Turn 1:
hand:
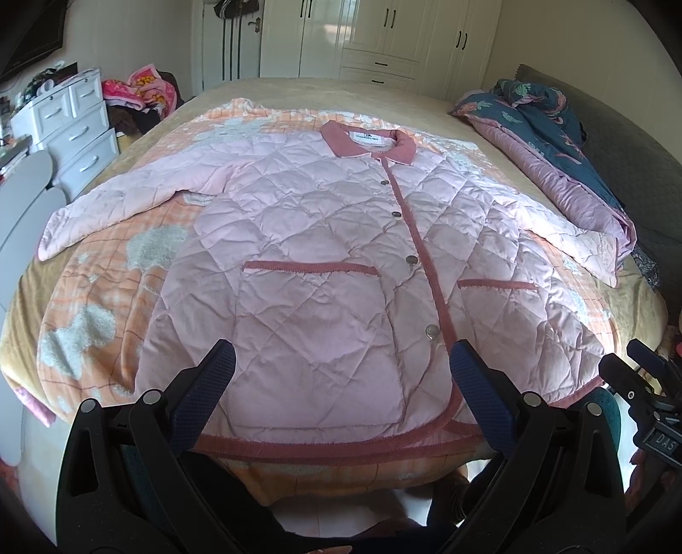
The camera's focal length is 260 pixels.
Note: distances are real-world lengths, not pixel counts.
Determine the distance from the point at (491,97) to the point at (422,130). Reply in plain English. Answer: Just about 75.7 centimetres.
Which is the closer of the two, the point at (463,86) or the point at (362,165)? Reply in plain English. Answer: The point at (362,165).
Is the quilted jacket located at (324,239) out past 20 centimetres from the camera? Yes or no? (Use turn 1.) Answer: yes
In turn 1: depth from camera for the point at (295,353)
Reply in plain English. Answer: It's about 21.1 centimetres away.
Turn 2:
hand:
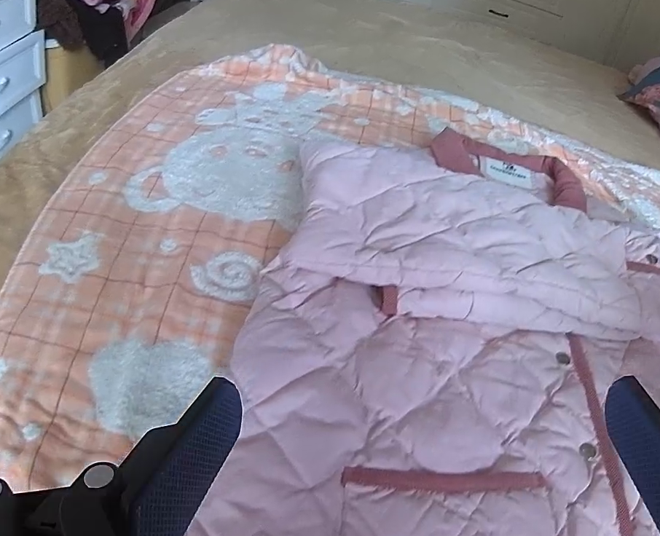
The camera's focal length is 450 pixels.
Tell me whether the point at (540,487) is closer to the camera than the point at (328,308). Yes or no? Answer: yes
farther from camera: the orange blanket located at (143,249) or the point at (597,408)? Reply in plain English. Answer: That would be the orange blanket located at (143,249).
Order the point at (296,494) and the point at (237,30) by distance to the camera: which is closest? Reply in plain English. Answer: Pretty sure it's the point at (296,494).
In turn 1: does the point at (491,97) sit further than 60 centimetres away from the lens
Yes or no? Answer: yes
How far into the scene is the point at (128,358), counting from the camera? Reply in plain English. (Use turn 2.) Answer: 33.2 centimetres, roughly.
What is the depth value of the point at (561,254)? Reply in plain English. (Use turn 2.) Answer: 40.1 centimetres.
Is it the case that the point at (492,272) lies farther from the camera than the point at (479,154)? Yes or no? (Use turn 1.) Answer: no
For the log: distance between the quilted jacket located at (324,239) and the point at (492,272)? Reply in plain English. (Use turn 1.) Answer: 23.2 centimetres
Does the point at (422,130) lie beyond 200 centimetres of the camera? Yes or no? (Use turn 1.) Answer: no
